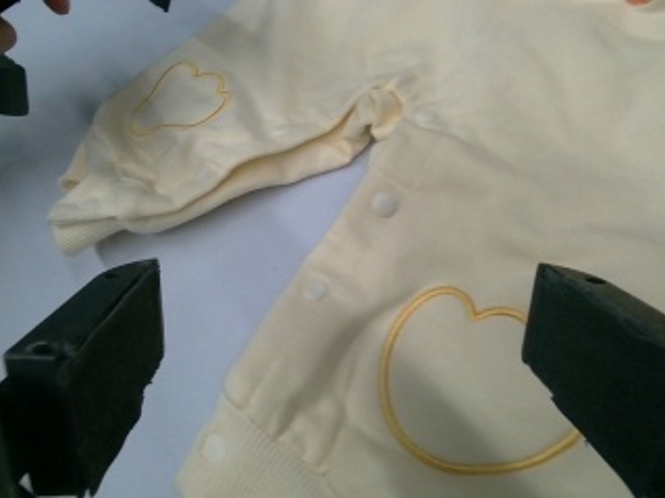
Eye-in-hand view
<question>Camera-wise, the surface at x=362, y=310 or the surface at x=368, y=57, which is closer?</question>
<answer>It's the surface at x=362, y=310.</answer>
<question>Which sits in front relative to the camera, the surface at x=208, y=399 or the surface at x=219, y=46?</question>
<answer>The surface at x=208, y=399 is closer.</answer>
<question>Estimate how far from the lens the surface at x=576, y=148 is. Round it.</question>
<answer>Depth: 17 cm.</answer>
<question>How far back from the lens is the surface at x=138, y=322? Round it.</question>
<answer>Estimated at 8 cm.</answer>
